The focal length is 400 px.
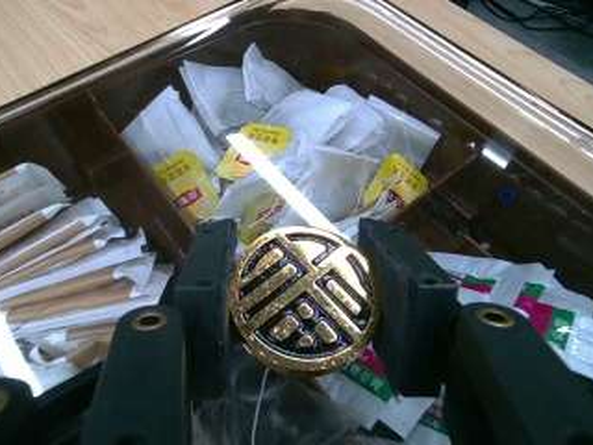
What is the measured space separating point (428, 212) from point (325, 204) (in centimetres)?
6.1

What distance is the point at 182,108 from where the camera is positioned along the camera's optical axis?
183 mm

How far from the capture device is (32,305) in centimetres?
13.4

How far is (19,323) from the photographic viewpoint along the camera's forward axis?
0.418 ft

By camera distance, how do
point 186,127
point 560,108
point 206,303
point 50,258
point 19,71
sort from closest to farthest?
point 206,303
point 50,258
point 186,127
point 19,71
point 560,108

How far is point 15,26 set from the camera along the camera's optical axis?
27.5 cm

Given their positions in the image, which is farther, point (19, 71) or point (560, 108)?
point (560, 108)

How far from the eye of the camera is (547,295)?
0.17 metres

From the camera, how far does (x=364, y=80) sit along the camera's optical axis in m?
0.21

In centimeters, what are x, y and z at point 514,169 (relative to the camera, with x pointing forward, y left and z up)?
(17.8, -9.1, 2.2)

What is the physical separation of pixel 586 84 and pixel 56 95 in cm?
34.0

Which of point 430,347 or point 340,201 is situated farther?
point 340,201

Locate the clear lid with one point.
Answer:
(447,121)

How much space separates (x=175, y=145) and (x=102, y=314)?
0.08 m

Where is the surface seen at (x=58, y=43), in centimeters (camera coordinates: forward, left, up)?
(27.0, 16.9, 12.7)

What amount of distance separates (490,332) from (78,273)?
5.40 inches

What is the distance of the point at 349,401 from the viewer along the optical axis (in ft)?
0.41

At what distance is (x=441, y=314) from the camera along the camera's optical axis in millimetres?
73
